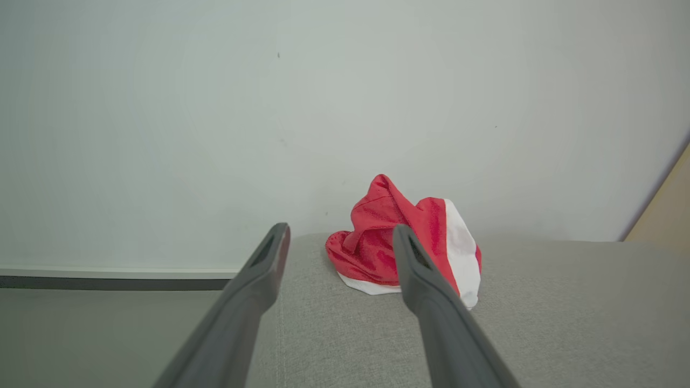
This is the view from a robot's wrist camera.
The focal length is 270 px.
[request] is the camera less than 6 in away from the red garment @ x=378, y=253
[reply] no
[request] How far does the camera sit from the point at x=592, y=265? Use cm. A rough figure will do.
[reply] 43 cm
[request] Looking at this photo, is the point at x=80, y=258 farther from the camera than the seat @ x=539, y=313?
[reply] yes
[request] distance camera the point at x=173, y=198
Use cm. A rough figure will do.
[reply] 58 cm
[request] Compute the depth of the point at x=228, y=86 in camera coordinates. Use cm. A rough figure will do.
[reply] 51 cm
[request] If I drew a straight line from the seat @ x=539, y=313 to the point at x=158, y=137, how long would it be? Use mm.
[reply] 706 mm
